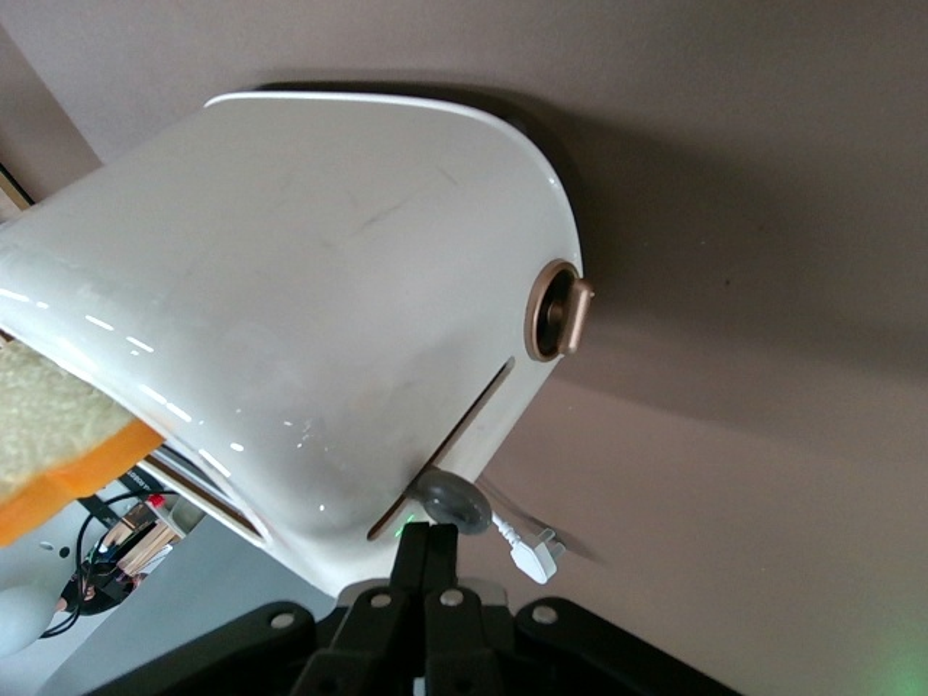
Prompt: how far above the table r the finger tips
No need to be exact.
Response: Roughly 144 mm

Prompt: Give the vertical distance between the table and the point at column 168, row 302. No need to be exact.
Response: Roughly 142 mm

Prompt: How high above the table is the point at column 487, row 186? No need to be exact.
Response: Roughly 45 mm

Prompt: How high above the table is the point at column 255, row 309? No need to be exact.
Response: Roughly 132 mm

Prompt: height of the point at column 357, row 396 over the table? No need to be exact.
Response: Roughly 132 mm

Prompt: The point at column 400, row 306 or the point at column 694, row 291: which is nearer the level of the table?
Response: The point at column 694, row 291

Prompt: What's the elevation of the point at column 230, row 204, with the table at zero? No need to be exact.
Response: Roughly 100 mm

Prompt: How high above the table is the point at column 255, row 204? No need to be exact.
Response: Roughly 97 mm

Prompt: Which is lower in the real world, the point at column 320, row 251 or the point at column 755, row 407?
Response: The point at column 755, row 407

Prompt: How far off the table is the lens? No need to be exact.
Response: Roughly 189 mm

